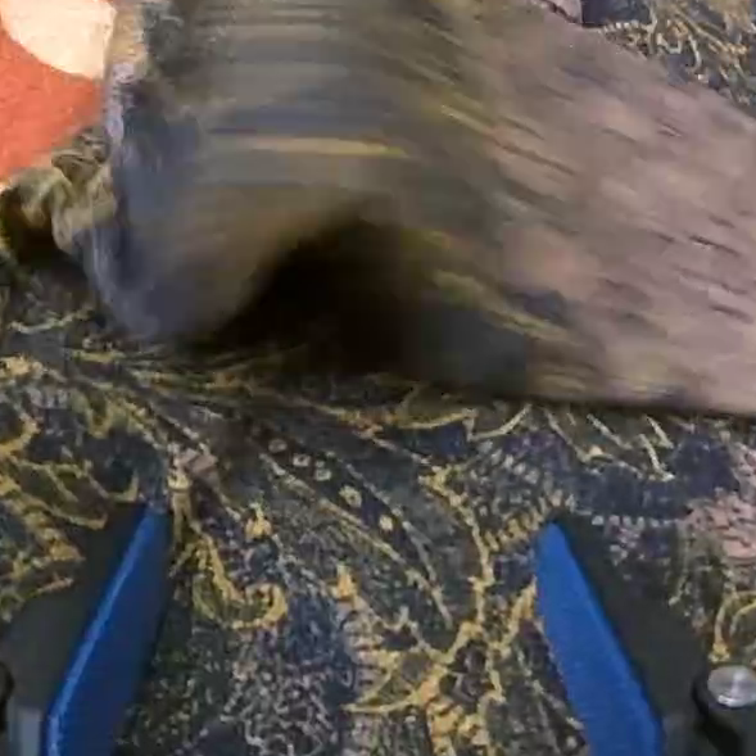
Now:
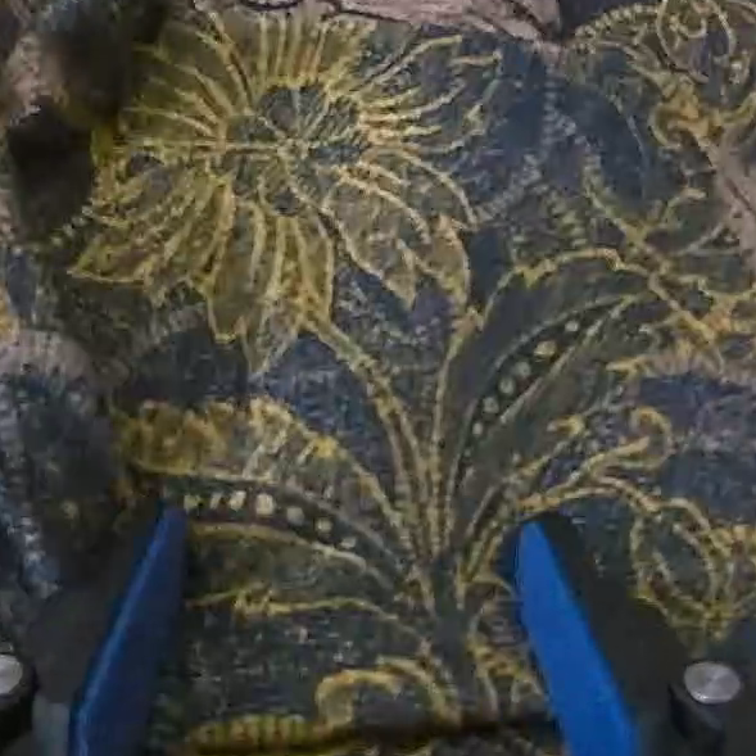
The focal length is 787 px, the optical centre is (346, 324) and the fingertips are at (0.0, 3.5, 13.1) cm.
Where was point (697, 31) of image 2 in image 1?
[675, 48]
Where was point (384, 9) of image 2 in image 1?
out of view
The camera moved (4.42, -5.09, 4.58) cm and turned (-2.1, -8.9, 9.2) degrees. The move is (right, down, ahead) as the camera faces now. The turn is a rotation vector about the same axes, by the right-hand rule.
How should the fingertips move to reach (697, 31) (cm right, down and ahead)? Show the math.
In image 1: (675, 48)
Lens distortion: too large to triangulate
Depth by eye ≈ 18.2 cm
Right of the camera ≈ 9.3 cm
Down from the camera ≈ -7.7 cm
Offset = (right, down, depth) - fingertips = (9.3, -7.7, 18.2) - (0.0, 3.5, 13.1) = (9.3, -11.2, 5.1) cm
If I closed now, would that point be between the fingertips? no
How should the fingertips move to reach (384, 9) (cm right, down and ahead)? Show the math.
In image 1: out of view, so can't triangulate
Depth by eye ≈ 17.3 cm
Right of the camera ≈ 0.9 cm
Down from the camera ≈ -7.3 cm
Offset = (right, down, depth) - fingertips = (0.9, -7.3, 17.3) - (0.0, 3.5, 13.1) = (0.9, -10.8, 4.2) cm
If I closed now, would that point be between the fingertips? no
